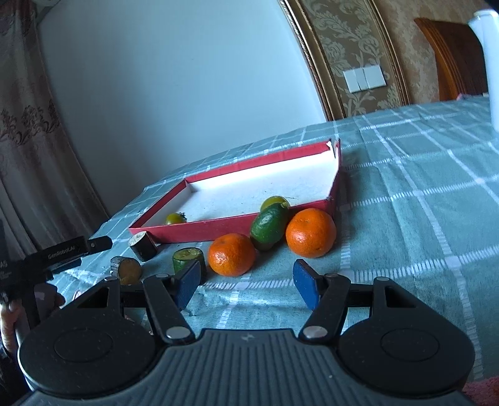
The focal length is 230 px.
- Is the gripper opening of 5 cm too narrow to fit around the green oval fruit @ x=269, y=224? Return a boolean.
- False
- Camera-relative depth: does the green oval fruit @ x=269, y=224 move closer or farther to get to the red box @ x=220, y=200?
- Farther
